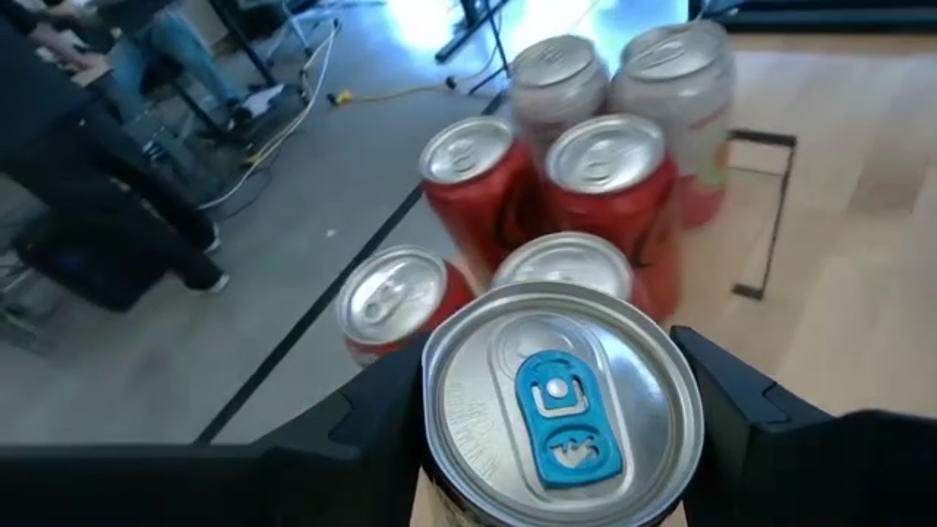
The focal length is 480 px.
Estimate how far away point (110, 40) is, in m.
2.744
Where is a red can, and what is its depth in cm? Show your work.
Position in the image: (609, 166)
Opposite edges: (557, 220), (676, 216)
Apparent size = √((676 - 557)² + (220 - 216)²) = 119 px
True size ≈ 5.8 cm
Distance = focal length · true size / apparent size = 480 · 5.8 / 119 = 23.4 cm
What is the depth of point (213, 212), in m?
2.701
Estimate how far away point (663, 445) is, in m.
0.077
